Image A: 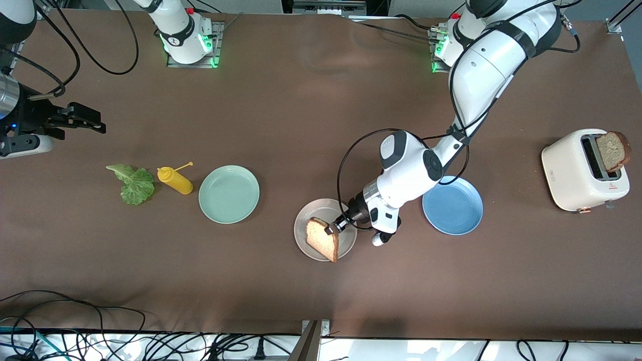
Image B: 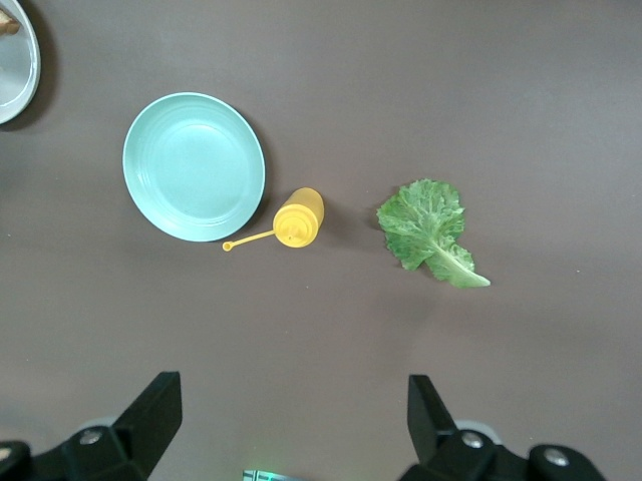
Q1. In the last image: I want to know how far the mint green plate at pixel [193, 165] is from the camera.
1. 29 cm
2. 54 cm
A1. 2.

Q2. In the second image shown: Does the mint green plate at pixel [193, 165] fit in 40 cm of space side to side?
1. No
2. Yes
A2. 2.

